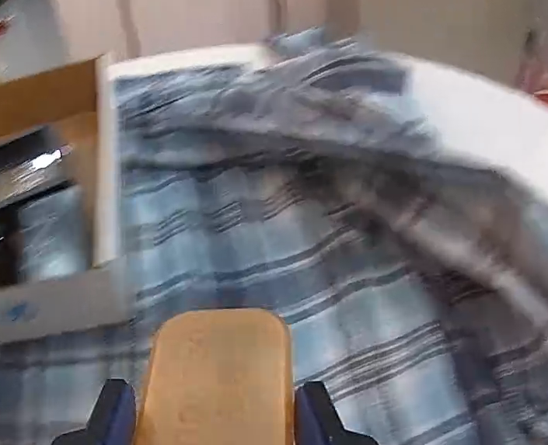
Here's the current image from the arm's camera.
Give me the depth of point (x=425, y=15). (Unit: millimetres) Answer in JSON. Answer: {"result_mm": 1154}
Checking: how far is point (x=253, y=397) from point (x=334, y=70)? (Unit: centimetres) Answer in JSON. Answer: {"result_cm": 22.9}
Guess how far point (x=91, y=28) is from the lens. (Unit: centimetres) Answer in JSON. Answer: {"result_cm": 152.2}
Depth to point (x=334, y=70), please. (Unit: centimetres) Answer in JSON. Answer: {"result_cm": 29.1}
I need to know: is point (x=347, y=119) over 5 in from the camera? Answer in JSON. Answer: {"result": true}
